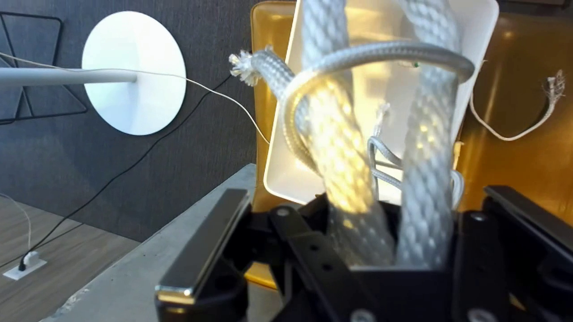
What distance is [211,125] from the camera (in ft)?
5.13

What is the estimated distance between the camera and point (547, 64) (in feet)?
1.97

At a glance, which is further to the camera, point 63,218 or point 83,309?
point 63,218

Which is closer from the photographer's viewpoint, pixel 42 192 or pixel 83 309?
pixel 83 309

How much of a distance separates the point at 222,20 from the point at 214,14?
4.6 centimetres

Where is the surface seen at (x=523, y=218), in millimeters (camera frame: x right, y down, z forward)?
(82, 20, 114)

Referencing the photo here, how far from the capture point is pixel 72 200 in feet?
6.14

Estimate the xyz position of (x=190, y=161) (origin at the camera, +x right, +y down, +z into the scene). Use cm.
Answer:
(-47.0, 0.2, 163.3)

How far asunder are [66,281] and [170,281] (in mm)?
1779

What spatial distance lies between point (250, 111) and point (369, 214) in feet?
4.63

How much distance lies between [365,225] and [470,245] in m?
0.04

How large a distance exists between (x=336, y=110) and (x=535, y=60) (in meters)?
0.66

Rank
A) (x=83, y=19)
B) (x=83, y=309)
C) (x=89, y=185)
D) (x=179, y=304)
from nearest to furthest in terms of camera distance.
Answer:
1. (x=179, y=304)
2. (x=83, y=309)
3. (x=83, y=19)
4. (x=89, y=185)

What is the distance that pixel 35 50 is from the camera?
174.0cm

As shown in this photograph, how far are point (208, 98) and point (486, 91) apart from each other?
1.19 metres

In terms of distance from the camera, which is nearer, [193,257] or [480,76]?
[193,257]

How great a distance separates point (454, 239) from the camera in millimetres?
101

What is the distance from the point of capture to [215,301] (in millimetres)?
90

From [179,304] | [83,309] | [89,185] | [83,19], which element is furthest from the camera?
[89,185]

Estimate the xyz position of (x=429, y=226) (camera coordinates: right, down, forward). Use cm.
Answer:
(5.1, 2.3, 11.7)

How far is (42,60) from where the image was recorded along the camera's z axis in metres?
1.75

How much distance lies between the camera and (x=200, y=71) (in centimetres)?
153.5

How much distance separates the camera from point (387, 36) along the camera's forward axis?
639mm
